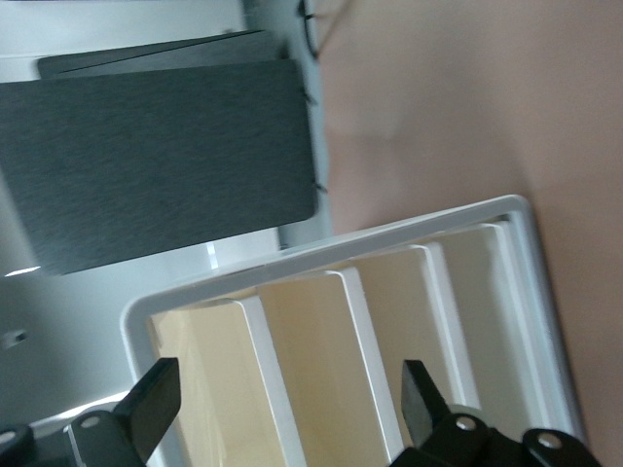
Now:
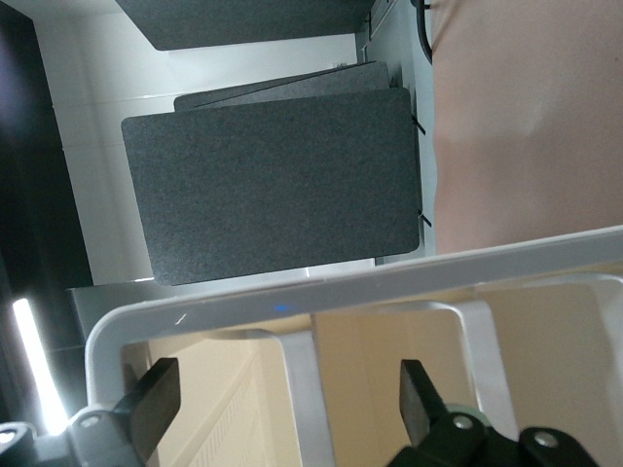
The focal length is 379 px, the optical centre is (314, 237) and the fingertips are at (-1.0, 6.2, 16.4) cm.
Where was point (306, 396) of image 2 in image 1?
[263, 342]
